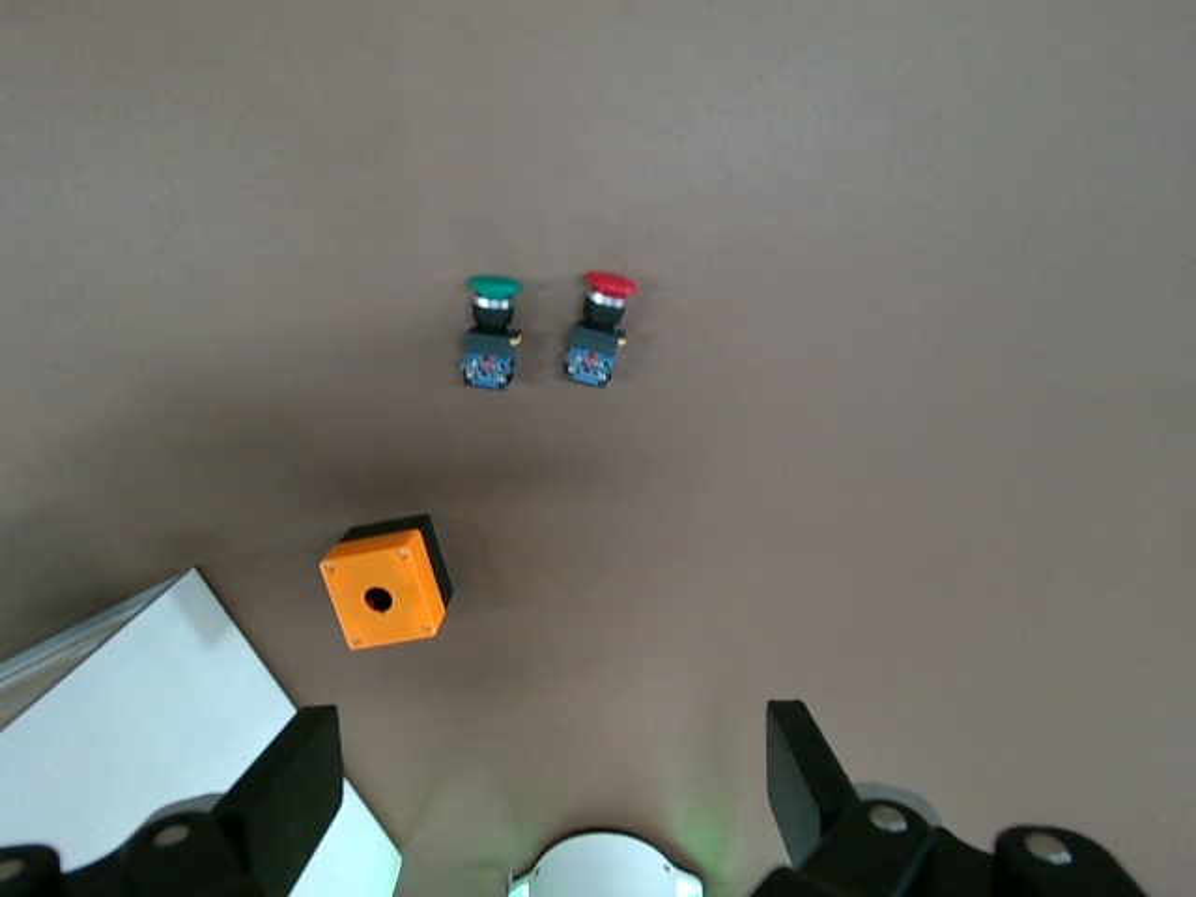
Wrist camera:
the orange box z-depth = 54.4 centimeters.
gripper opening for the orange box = 9.1 centimeters.
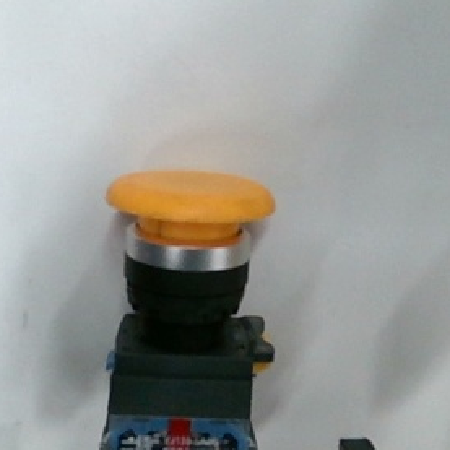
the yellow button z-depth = 15.1 centimeters.
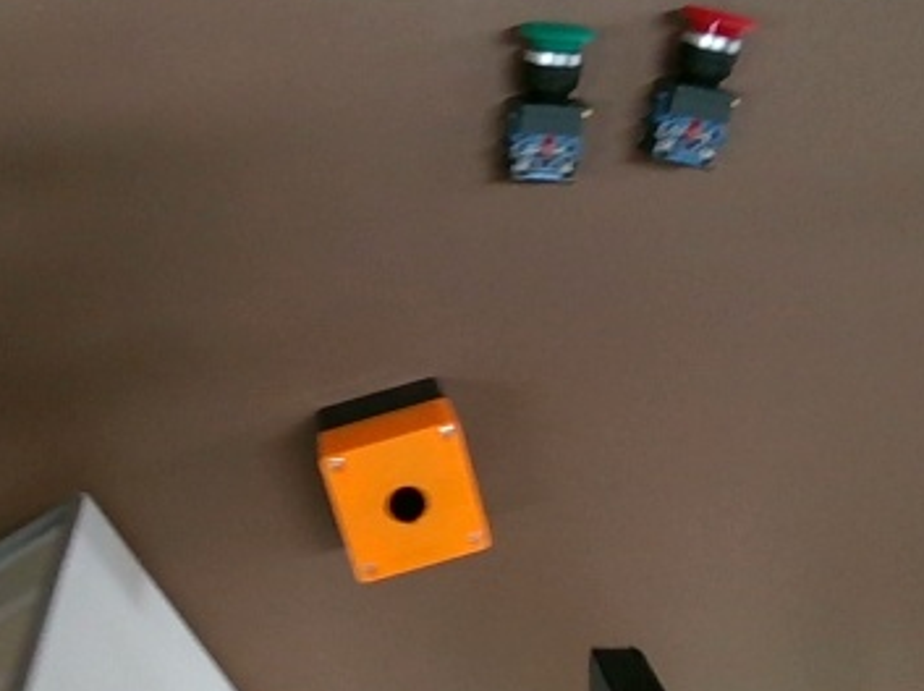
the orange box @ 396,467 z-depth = 52.3 centimeters.
